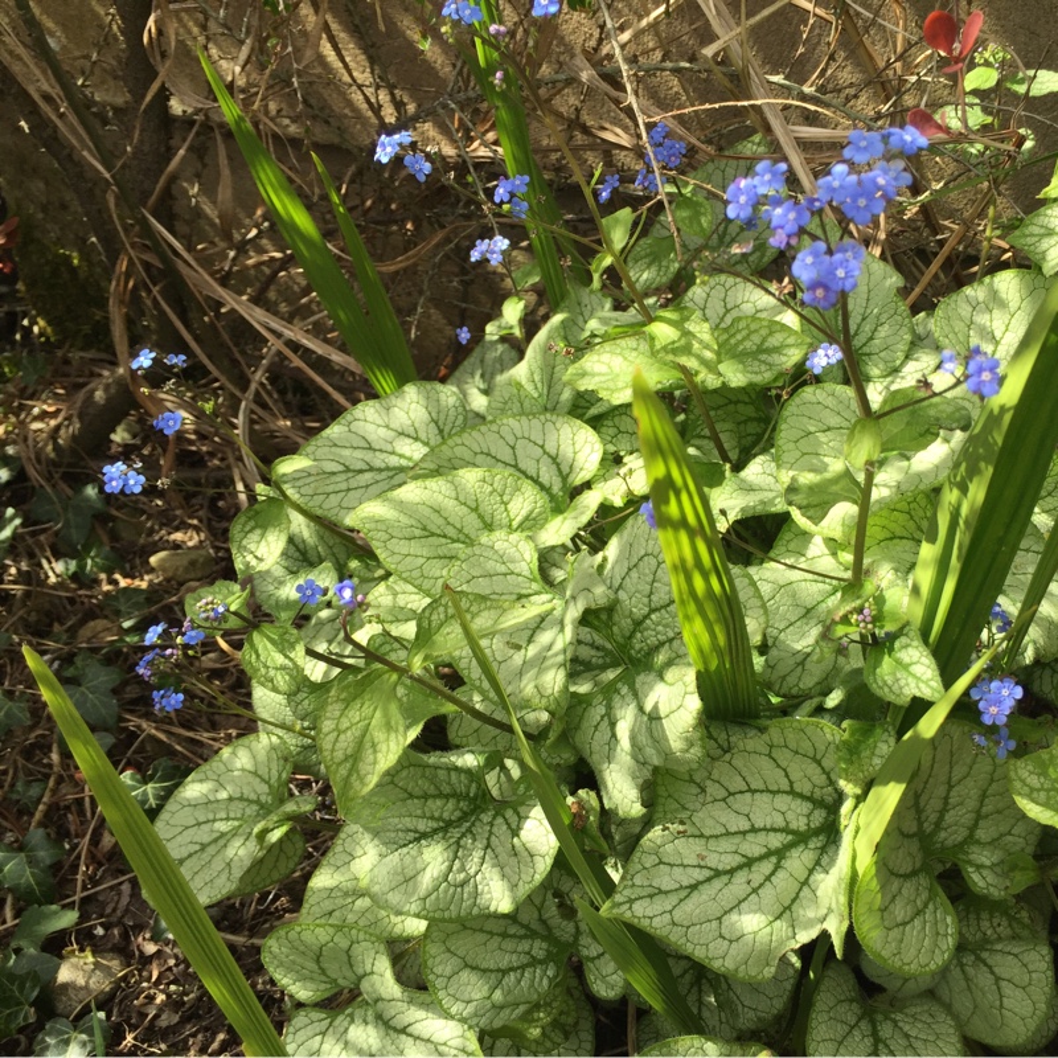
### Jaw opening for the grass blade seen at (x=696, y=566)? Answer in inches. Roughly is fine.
Around 1 in.

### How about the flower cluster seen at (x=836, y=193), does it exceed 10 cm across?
No.

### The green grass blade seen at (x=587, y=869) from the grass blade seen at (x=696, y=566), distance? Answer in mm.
Around 164 mm.

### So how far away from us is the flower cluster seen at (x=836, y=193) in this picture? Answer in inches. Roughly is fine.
Around 27 in.

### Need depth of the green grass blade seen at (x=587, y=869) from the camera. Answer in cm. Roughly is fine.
Around 79 cm.

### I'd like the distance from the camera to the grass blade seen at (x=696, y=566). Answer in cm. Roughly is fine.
Around 76 cm.

